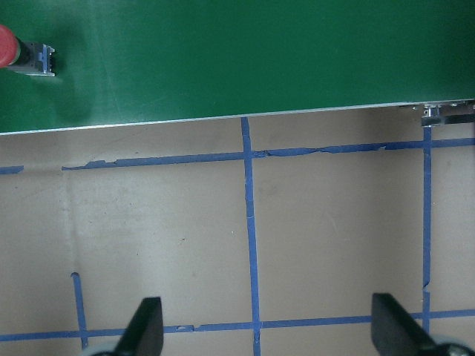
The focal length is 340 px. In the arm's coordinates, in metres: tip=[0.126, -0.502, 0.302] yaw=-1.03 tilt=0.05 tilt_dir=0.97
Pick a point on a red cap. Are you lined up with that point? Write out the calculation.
Red cap: pixel (9, 44)
Going straight down, the gripper lands at: (253, 209)
Offset right in the image ~ -0.218 m
Offset up in the image ~ 0.173 m
Image right, in the arm's axes = (cos(yaw), sin(yaw)) = (cos(-1.03), sin(-1.03)) = (0.515, -0.857)
Image up, in the arm's axes = (-sin(yaw), cos(yaw)) = (0.857, 0.515)
Move = offset right * image right + offset up * image up = -0.218 * (0.515, -0.857) + 0.173 * (0.857, 0.515) = (0.036, 0.276) m
Goal = tip + move = (0.126, -0.502) + (0.036, 0.276) = (0.162, -0.226) m
Length of the move = sqrt(0.036**2 + 0.276**2) = 0.278 m
Lined up (within 0.02 m)? 0.278 >= 0.02, so no
